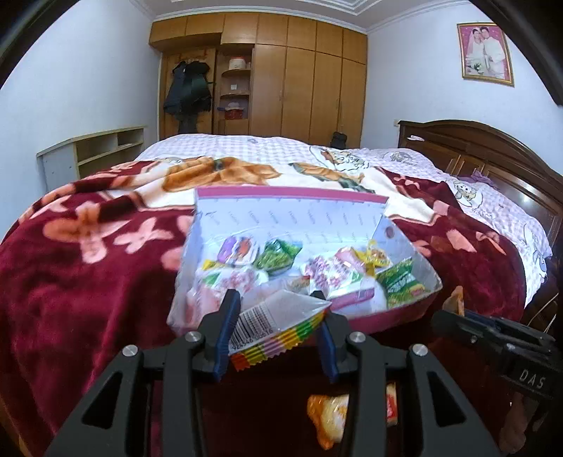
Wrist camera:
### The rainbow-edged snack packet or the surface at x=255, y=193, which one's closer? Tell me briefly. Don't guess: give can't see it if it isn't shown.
The rainbow-edged snack packet is closest.

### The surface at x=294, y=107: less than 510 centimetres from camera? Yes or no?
yes

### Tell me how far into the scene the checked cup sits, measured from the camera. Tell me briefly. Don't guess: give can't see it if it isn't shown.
can't see it

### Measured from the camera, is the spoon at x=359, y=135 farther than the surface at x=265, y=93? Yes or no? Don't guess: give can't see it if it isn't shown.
can't see it

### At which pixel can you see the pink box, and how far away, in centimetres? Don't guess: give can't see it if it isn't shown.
x=373, y=313, 16.4 centimetres

